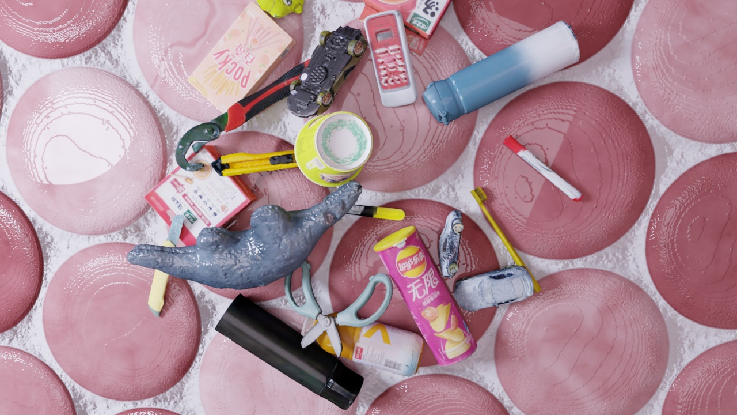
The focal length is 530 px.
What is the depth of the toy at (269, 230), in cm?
79.2
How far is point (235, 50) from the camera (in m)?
0.79
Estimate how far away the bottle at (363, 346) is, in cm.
82.8
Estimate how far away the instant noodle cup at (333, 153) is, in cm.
75.0
